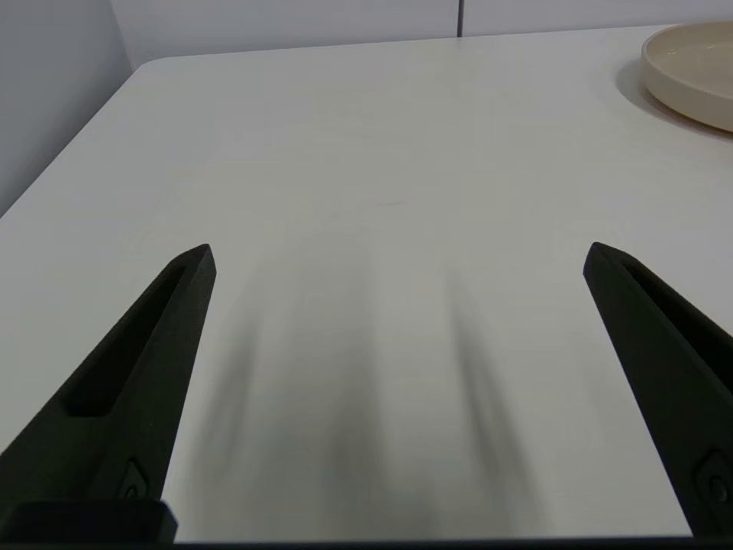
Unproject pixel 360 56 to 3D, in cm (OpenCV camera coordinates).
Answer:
(-0.6, -24.4, 55.2)

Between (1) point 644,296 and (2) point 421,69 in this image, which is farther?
(2) point 421,69

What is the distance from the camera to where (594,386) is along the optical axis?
211 millimetres

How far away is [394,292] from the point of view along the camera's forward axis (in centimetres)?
26.3

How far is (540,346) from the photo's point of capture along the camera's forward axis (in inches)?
9.03

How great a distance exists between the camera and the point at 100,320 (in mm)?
263

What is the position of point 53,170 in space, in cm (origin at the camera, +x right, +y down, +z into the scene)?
(-25.2, -8.4, 39.6)

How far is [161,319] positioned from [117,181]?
328 mm

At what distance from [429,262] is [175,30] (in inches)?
19.61

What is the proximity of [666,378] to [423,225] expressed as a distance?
0.22 metres

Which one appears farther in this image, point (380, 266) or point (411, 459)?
point (380, 266)

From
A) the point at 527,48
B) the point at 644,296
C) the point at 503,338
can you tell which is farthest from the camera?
the point at 527,48

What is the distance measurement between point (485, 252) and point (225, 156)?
8.93 inches

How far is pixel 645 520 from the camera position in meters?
0.17

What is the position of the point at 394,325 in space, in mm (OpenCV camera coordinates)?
(14, 25, 246)

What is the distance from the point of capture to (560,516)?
17.2 centimetres

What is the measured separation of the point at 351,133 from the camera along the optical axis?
411 millimetres

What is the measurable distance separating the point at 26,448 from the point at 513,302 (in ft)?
0.73

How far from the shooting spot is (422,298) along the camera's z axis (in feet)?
0.85

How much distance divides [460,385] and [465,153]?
8.41 inches

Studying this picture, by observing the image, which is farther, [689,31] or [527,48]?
[527,48]

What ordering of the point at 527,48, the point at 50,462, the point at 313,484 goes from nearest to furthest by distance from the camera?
1. the point at 50,462
2. the point at 313,484
3. the point at 527,48

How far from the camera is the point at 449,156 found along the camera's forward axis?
36.9 centimetres
